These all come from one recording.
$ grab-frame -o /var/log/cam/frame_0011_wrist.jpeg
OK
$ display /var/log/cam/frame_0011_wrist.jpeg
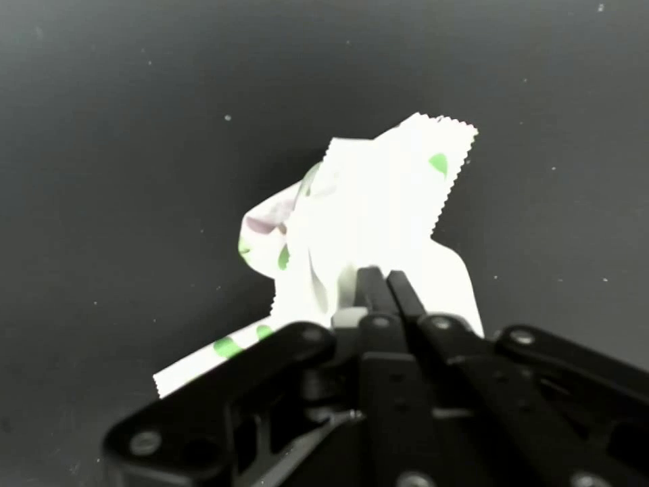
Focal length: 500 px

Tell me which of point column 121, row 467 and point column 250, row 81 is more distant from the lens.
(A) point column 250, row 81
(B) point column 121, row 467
A
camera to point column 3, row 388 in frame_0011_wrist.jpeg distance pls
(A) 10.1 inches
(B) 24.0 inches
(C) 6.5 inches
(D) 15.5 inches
A
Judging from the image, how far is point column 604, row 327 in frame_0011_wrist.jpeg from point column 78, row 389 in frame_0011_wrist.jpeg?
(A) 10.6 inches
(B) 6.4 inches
A
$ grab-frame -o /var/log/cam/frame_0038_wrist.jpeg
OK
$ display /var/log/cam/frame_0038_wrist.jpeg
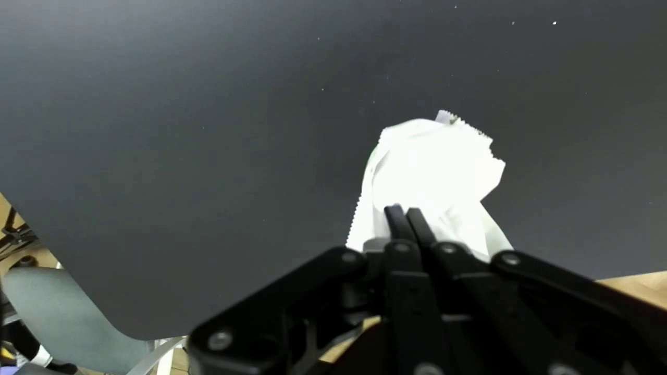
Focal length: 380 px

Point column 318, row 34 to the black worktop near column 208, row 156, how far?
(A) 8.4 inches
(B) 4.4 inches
A
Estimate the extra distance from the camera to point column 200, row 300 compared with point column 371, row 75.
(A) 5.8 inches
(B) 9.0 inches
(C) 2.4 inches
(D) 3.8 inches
B
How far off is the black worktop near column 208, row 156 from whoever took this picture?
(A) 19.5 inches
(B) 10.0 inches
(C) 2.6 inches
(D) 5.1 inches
A
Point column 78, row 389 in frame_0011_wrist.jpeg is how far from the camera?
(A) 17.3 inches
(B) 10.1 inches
B
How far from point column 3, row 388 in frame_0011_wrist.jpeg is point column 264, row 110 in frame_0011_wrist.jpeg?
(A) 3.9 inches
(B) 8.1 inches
B
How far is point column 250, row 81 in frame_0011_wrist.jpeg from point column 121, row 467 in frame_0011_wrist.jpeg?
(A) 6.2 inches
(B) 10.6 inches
A
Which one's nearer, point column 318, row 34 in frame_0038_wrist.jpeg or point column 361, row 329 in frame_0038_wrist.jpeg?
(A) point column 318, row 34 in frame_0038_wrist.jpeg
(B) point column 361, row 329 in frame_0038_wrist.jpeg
B
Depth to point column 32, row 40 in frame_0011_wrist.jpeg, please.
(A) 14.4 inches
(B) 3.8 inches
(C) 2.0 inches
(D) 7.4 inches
D
